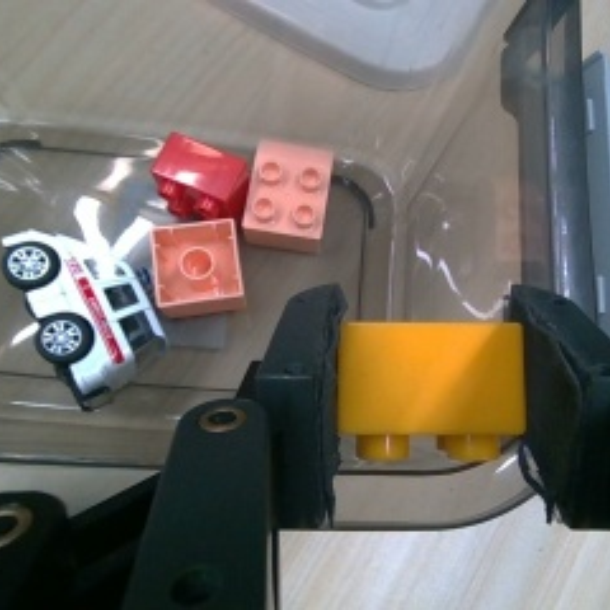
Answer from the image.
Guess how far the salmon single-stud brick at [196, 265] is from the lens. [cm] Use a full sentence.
The salmon single-stud brick at [196, 265] lies at roughly 21.2 centimetres from the camera.

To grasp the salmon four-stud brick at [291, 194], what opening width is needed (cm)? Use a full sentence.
The salmon four-stud brick at [291, 194] has a width of 3.1 centimetres.

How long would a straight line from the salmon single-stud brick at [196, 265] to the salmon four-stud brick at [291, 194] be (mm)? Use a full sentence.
The straight-line distance between the salmon single-stud brick at [196, 265] and the salmon four-stud brick at [291, 194] is 47 millimetres.

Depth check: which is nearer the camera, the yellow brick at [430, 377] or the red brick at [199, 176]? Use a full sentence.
In the comparison between the yellow brick at [430, 377] and the red brick at [199, 176], the closer to the camera is the yellow brick.

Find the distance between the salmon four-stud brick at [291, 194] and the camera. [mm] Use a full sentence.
The range from the camera to the salmon four-stud brick at [291, 194] is 225 millimetres.

